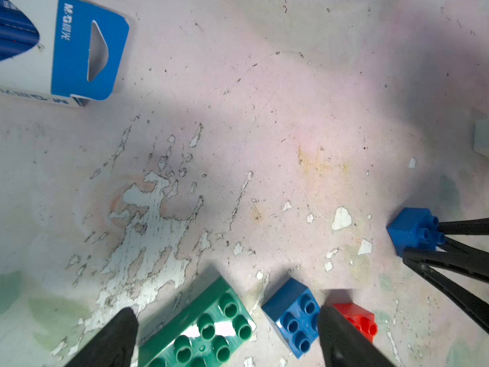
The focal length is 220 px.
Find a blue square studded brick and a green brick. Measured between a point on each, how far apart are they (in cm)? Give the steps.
Blue square studded brick: pixel (291, 309), depth ≈ 14.4 cm
Green brick: pixel (210, 329), depth ≈ 12.7 cm
Offset in the image plane ≈ 5.1 cm
Depth offset = 14.4 - 12.7 = 1.7 cm
Straight-line distance = √(offset in the image plane² + depth offset²) = √(5.1² + 1.7²) = 5.4 cm
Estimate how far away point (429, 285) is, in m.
0.217
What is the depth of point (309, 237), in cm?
17.1
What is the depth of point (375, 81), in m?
0.197
